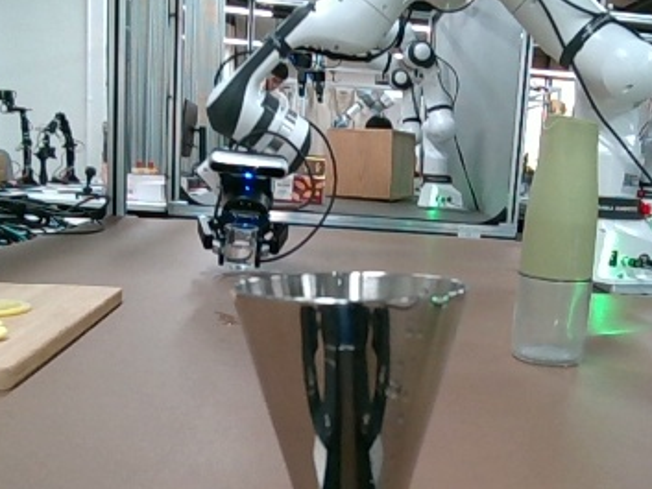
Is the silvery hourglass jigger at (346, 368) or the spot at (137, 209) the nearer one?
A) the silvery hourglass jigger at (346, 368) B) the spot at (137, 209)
A) the silvery hourglass jigger at (346, 368)

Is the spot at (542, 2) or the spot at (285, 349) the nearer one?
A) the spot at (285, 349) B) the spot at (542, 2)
A) the spot at (285, 349)

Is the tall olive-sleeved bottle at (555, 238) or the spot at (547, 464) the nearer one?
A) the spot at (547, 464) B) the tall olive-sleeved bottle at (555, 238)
A) the spot at (547, 464)

